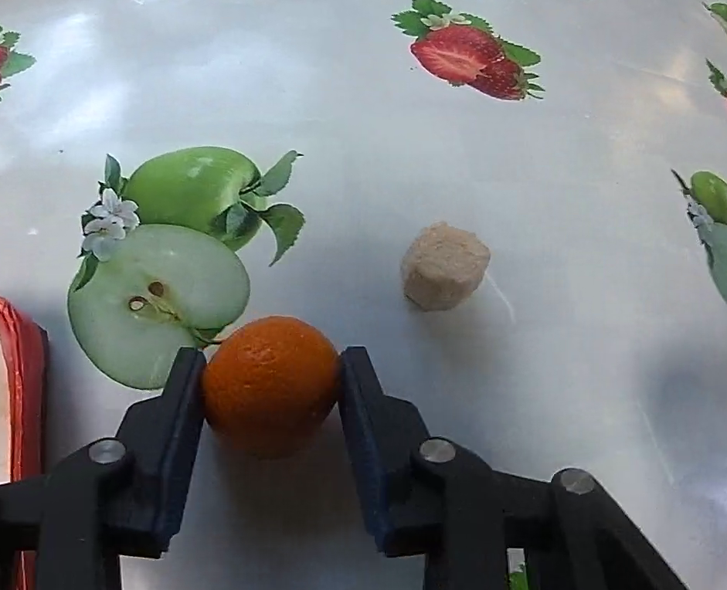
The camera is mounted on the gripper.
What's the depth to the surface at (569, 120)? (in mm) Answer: Estimated at 208 millimetres.
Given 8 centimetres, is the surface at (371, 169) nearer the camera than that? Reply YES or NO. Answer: NO
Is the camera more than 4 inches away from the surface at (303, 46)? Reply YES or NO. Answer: YES
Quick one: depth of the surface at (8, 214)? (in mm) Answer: It's about 143 millimetres away.
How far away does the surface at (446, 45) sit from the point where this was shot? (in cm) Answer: Roughly 21.8 centimetres.
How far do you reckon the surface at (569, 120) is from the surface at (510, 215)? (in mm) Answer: Estimated: 77 millimetres.
